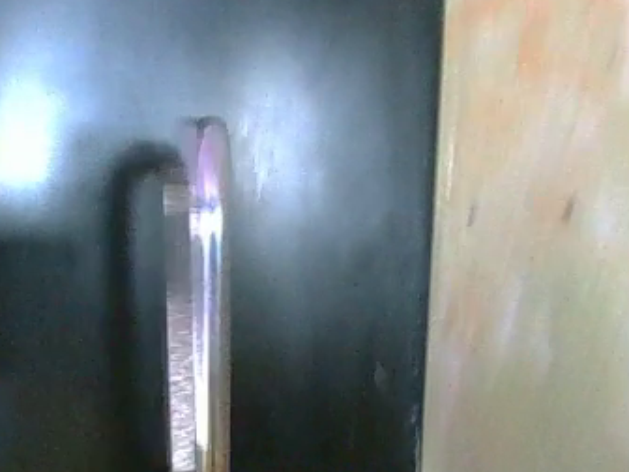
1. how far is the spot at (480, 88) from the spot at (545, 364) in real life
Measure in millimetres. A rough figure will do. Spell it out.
Forty-four millimetres.
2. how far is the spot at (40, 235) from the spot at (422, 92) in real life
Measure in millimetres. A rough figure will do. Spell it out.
Sixty-five millimetres.
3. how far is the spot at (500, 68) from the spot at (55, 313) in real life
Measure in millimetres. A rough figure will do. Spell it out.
Seventy-four millimetres.
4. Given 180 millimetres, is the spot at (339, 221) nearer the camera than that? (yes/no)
Yes.
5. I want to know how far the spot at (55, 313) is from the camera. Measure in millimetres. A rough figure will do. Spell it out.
One hundred five millimetres.
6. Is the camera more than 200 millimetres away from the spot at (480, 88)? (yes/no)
No.
